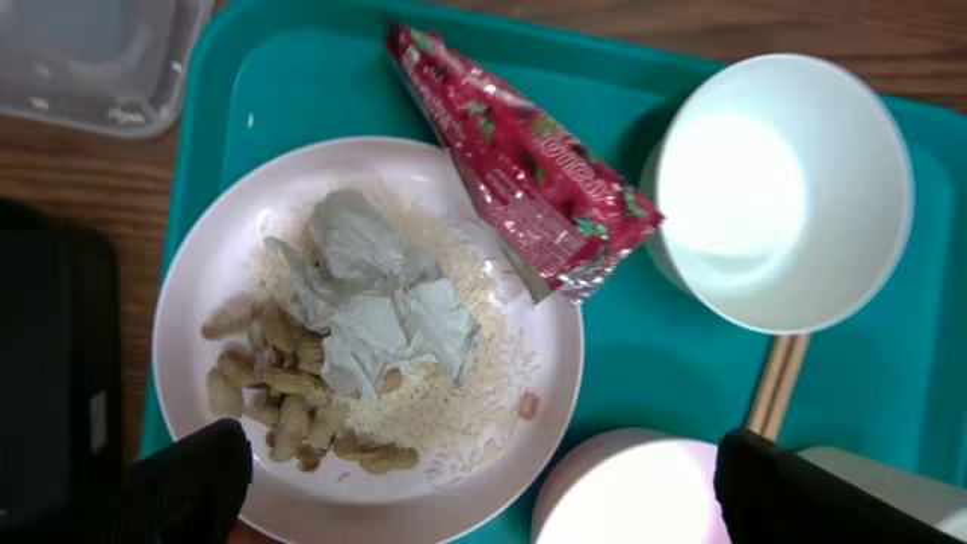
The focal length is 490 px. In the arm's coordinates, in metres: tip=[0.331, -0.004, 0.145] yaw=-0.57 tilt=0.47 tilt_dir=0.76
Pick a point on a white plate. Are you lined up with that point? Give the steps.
White plate: pixel (304, 506)
Going straight down, the gripper lands at: (451, 362)
Offset right in the image ≈ -0.065 m
Offset up in the image ≈ -0.073 m
Image right, in the arm's axes = (cos(yaw), sin(yaw)) = (cos(-0.57), sin(-0.57)) = (0.842, -0.540)
Image up, in the arm's axes = (-sin(yaw), cos(yaw)) = (0.540, 0.842)
Move = offset right * image right + offset up * image up = -0.065 * (0.842, -0.540) + (-0.073) * (0.540, 0.842) = (-0.094, -0.026) m
Target = tip + move = (0.331, -0.004) + (-0.094, -0.026) = (0.237, -0.030) m
Distance to move = sqrt((-0.094)^2 + (-0.026)^2) = 0.098 m
Lined up (within 0.02 m)? 0.098 >= 0.02, so no
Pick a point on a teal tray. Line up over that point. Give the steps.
Teal tray: pixel (290, 68)
Going straight down, the gripper lands at: (451, 362)
Offset right in the image ≈ -0.073 m
Offset up in the image ≈ 0.129 m
Image right, in the arm's axes = (cos(yaw), sin(yaw)) = (cos(-0.57), sin(-0.57)) = (0.842, -0.540)
Image up, in the arm's axes = (-sin(yaw), cos(yaw)) = (0.540, 0.842)
Move = offset right * image right + offset up * image up = -0.073 * (0.842, -0.540) + 0.129 * (0.540, 0.842) = (0.008, 0.148) m
Target = tip + move = (0.331, -0.004) + (0.008, 0.148) = (0.339, 0.144) m
Distance to move = sqrt(0.008^2 + 0.148^2) = 0.148 m
Lined up before the move (within 0.02 m)? 0.148 >= 0.02, so no
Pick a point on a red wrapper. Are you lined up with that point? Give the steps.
Red wrapper: pixel (571, 218)
Going straight down, the gripper lands at: (451, 362)
Offset right in the image ≈ 0.047 m
Offset up in the image ≈ 0.056 m
Image right, in the arm's axes = (cos(yaw), sin(yaw)) = (cos(-0.57), sin(-0.57)) = (0.842, -0.540)
Image up, in the arm's axes = (-sin(yaw), cos(yaw)) = (0.540, 0.842)
Move = offset right * image right + offset up * image up = 0.047 * (0.842, -0.540) + 0.056 * (0.540, 0.842) = (0.070, 0.022) m
Target = tip + move = (0.331, -0.004) + (0.070, 0.022) = (0.401, 0.018) m
Distance to move = sqrt(0.070^2 + 0.022^2) = 0.073 m
Lined up (within 0.02 m)? 0.073 >= 0.02, so no
